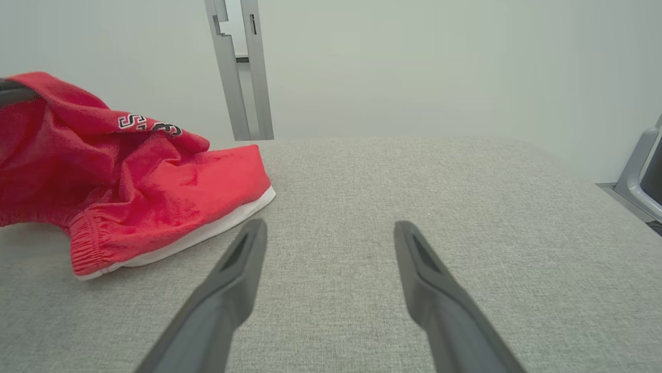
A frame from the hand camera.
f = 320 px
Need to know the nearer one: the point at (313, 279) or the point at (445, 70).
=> point at (313, 279)
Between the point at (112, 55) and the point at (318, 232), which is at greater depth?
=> point at (112, 55)
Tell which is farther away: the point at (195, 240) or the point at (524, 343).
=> point at (195, 240)
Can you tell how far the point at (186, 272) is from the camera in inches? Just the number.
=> 9.0
